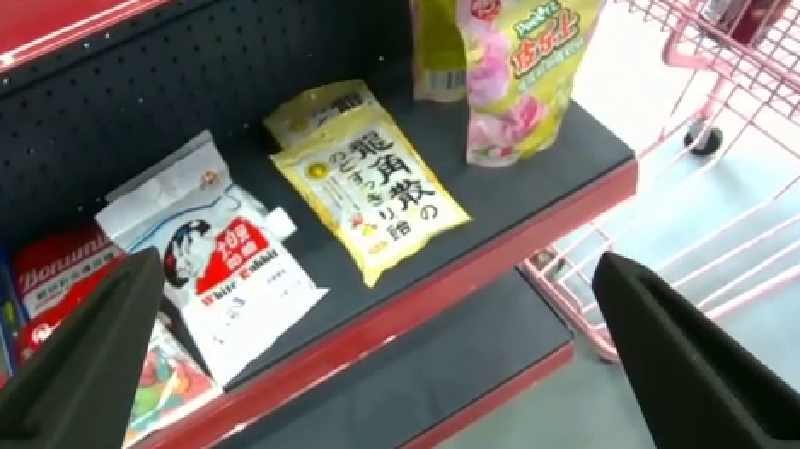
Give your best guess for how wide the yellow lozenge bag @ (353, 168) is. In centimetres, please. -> Around 12.9 cm across.
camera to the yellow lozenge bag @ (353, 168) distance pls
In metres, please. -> Close to 0.610 m.
